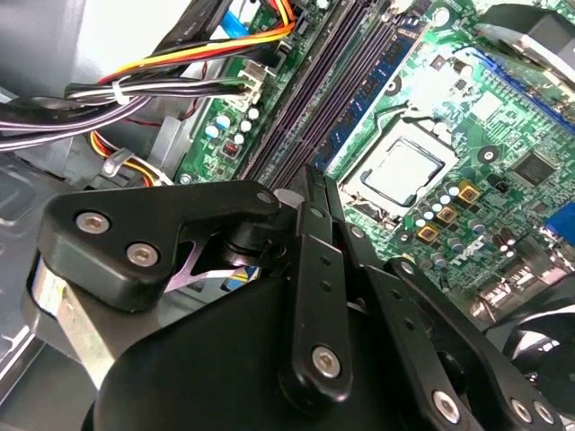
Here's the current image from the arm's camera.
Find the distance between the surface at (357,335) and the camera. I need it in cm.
8.6
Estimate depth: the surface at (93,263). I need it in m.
0.068
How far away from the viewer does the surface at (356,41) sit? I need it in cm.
18.0
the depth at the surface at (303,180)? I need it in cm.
15.8
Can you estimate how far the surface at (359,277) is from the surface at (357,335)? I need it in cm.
2.2
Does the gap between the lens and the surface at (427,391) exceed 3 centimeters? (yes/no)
yes
